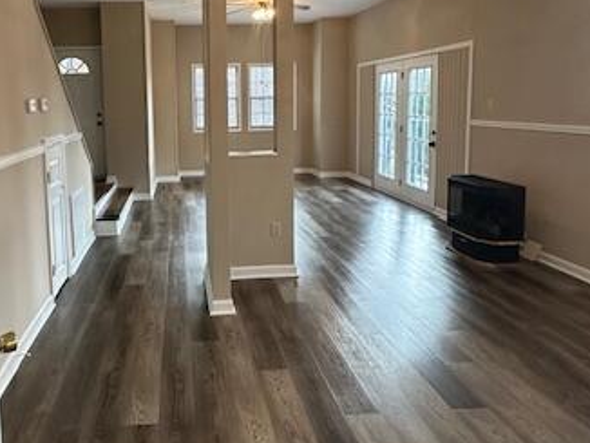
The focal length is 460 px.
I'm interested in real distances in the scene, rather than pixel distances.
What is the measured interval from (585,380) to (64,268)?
10.6 ft

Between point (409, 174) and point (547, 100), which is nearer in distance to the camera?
point (547, 100)

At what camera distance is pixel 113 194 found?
5.55 metres

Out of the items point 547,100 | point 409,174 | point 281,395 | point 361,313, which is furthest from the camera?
point 409,174

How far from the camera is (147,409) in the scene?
2.23m

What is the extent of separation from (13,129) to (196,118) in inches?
232

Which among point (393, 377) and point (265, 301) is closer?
point (393, 377)

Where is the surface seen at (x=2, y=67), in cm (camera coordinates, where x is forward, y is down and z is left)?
(204, -79, 151)

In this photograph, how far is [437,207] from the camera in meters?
6.00

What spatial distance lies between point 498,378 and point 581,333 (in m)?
0.88

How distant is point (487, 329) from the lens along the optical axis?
3247 mm

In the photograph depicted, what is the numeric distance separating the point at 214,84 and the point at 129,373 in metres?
1.76

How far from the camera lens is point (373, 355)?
2852mm

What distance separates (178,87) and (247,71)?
4.11 ft

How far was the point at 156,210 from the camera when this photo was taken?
19.0ft

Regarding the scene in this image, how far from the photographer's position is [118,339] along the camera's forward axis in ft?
9.14

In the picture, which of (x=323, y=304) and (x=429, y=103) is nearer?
(x=323, y=304)

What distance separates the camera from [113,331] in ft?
9.38

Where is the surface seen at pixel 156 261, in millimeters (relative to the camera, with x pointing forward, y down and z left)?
(4082, 343, 1267)

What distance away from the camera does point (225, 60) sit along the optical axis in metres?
2.85

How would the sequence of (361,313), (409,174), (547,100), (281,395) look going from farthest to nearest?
(409,174) > (547,100) > (361,313) > (281,395)

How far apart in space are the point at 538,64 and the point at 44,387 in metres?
4.42

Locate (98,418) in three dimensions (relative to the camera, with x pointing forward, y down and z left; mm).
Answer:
(2136, 888, 915)
